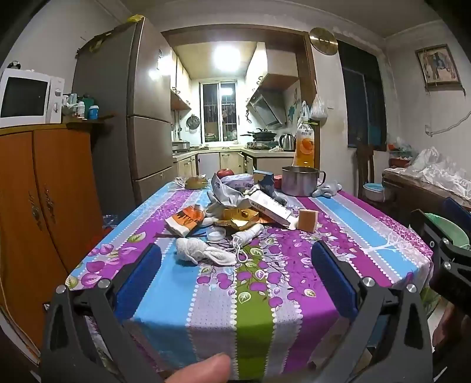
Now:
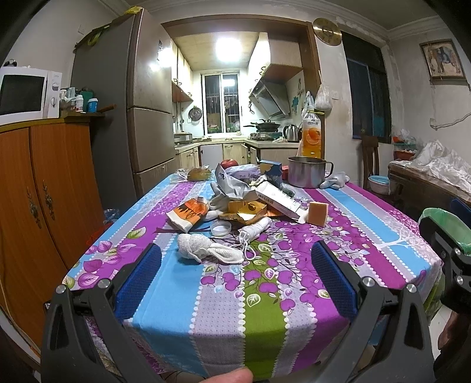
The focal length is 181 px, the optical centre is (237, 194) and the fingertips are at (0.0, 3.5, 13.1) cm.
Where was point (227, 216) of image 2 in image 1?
[222, 223]
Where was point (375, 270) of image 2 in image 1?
[361, 273]
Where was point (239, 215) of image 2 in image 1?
[233, 222]
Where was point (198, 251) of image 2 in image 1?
[195, 253]
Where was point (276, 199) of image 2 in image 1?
[268, 207]
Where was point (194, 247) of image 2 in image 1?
[191, 250]
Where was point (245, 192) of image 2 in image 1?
[239, 200]
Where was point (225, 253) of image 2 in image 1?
[220, 256]
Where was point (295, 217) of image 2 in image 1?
[286, 224]
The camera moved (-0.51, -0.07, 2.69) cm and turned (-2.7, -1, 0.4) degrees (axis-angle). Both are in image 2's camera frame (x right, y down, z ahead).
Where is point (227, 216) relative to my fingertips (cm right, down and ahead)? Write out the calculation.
Same point in image 1: (222, 223)
Lens distortion: small
With the camera's turn undone = (222, 223) rotated by (2.7, 1, -0.4) degrees = (225, 214)
Parallax in x = 225 - 227 = -2 px, too small to triangulate
Estimated depth ≈ 34.9 cm
Right of the camera ≈ -1.9 cm
Down from the camera ≈ 4.4 cm
Offset = (right, down, depth) - fingertips = (-1.9, 4.4, 34.9) - (0.0, 3.5, 13.1) = (-1.9, 0.9, 21.8) cm
Would the fingertips close on that exact spot? no
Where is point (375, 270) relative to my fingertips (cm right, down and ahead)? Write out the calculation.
Same point in image 1: (361, 273)
Lens distortion: too large to triangulate
Estimated depth ≈ 19.3 cm
Right of the camera ≈ 20.8 cm
Down from the camera ≈ 11.5 cm
Offset = (right, down, depth) - fingertips = (20.8, 11.5, 19.3) - (0.0, 3.5, 13.1) = (20.8, 8.0, 6.2) cm
Would the fingertips close on that exact spot? no
